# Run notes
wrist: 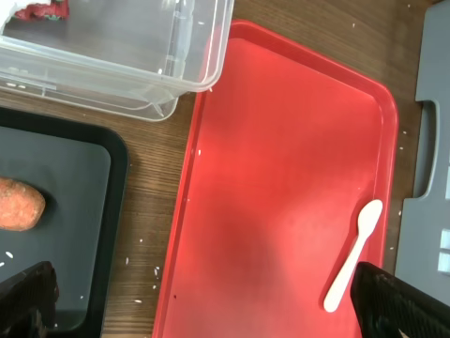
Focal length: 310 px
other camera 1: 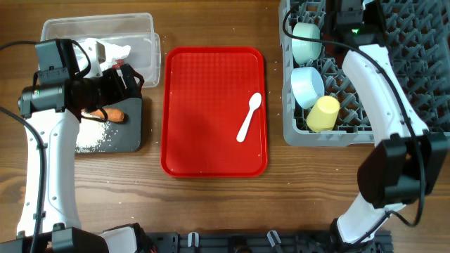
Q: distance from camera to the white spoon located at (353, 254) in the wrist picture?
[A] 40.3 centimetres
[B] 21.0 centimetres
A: A
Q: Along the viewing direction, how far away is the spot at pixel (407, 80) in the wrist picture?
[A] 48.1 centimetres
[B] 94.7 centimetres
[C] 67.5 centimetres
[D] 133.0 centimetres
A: A
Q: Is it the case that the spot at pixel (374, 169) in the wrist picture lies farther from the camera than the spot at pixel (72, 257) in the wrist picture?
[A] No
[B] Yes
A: B
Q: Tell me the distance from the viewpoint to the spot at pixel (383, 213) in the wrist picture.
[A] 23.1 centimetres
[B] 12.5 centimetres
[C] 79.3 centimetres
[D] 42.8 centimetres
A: D
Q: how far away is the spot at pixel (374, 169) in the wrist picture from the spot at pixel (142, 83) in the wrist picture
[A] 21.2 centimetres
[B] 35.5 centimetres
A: B
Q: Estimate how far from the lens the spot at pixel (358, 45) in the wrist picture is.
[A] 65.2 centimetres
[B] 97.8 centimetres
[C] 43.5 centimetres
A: C
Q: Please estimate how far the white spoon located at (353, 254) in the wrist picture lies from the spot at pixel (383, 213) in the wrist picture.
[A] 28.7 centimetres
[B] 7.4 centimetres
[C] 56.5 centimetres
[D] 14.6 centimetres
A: B
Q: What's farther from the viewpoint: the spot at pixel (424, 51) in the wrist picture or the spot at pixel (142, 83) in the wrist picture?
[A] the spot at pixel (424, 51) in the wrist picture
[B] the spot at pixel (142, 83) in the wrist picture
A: A
